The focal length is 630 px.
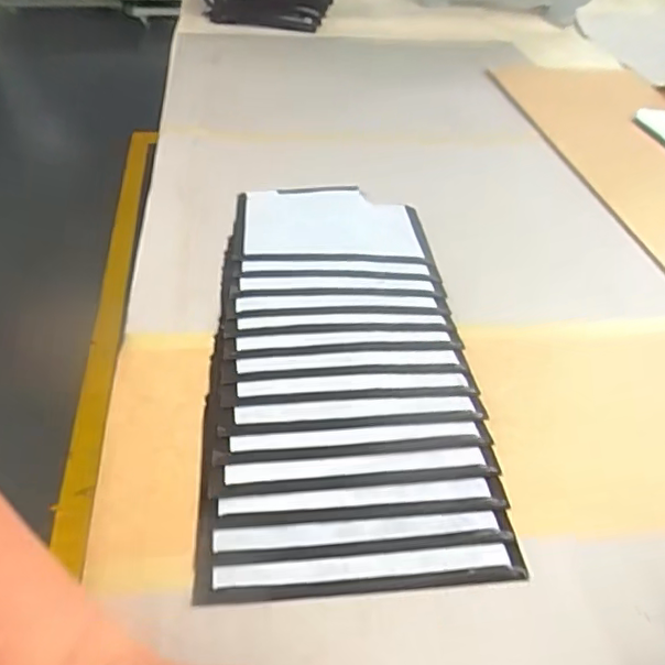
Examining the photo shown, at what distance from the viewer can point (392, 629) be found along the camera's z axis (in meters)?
0.305

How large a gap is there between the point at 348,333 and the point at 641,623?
24.6 cm

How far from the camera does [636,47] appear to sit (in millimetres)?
1006

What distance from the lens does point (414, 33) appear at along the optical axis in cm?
97.6

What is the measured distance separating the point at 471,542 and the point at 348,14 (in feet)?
3.003

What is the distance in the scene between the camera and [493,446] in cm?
39.0

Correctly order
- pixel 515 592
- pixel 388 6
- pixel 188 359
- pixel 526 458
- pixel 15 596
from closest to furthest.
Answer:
pixel 15 596
pixel 515 592
pixel 526 458
pixel 188 359
pixel 388 6

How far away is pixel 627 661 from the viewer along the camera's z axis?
30.3 centimetres

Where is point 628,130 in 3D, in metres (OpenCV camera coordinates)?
(0.343, -0.234, 0.731)

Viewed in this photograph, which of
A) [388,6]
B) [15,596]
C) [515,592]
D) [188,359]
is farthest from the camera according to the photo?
[388,6]

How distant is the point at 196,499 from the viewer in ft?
1.163

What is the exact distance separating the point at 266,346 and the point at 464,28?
2.414 ft

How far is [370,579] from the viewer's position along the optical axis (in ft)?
1.064

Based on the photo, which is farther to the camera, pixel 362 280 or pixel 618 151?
pixel 618 151

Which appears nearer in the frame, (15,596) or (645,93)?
(15,596)

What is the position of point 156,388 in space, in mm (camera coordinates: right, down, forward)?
(-115, 36, 414)

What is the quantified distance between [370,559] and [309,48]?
2.768 ft

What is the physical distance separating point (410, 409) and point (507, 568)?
0.113 metres

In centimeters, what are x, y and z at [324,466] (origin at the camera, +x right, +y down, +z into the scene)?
(-0.5, 7.8, 37.0)

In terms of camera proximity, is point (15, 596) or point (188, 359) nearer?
point (15, 596)

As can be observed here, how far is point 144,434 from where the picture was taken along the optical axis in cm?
38.6

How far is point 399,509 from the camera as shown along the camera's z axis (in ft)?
1.163

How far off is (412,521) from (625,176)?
54.6 centimetres
